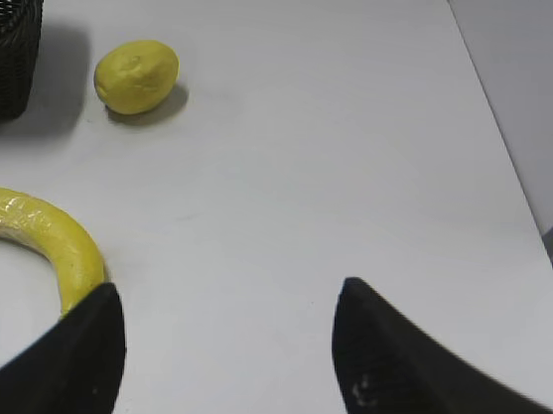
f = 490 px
Q: I'm trying to tell which is farther from the camera, the banana or the lemon. Answer in a sentence.
A: The lemon lies farther out.
Q: I'd like to know the width of the lemon. (Unit: metres) Tell me briefly.
A: 0.082 m
